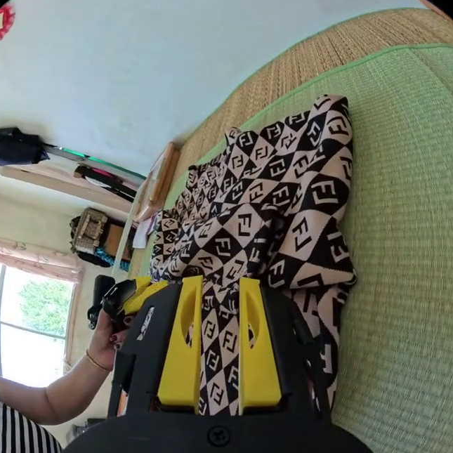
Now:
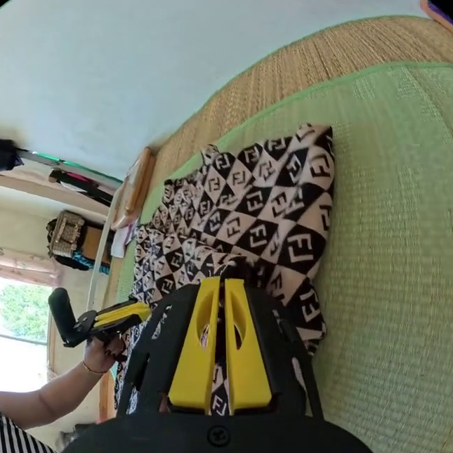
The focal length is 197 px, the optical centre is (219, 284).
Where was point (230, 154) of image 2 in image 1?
[253, 132]
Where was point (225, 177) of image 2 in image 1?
[248, 153]
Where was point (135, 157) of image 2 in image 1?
[159, 152]
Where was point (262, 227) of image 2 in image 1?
[285, 189]
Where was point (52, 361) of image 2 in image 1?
[69, 354]
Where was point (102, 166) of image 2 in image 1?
[127, 162]
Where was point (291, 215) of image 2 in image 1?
[313, 166]
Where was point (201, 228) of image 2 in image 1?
[222, 199]
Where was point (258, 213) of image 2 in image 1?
[281, 177]
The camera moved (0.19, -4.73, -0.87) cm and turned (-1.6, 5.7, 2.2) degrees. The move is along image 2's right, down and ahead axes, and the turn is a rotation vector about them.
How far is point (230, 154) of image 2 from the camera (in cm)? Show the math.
Same point in image 1: (253, 132)
Lens distortion: too large to triangulate
Estimated depth ≈ 23.8 cm
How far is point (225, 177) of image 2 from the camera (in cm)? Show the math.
Same point in image 1: (248, 153)
Lens distortion: too large to triangulate
Estimated depth ≈ 25.9 cm
